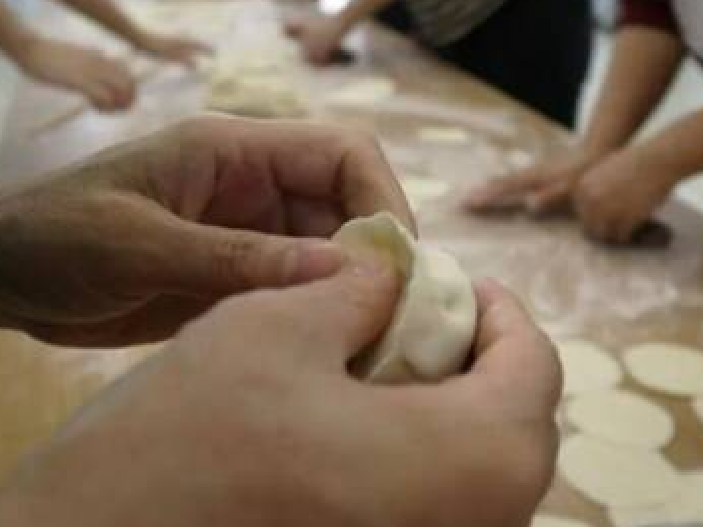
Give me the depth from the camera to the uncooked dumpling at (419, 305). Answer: 50.0 centimetres.
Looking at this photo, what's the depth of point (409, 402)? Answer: 44.7 centimetres.
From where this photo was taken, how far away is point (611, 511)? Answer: 69.0 centimetres.
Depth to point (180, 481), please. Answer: 42.6 centimetres.
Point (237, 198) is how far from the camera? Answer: 59.5 centimetres.
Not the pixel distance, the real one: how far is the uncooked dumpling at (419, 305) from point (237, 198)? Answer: 12.4 centimetres.
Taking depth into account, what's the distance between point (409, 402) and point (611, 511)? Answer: 27.4 centimetres.
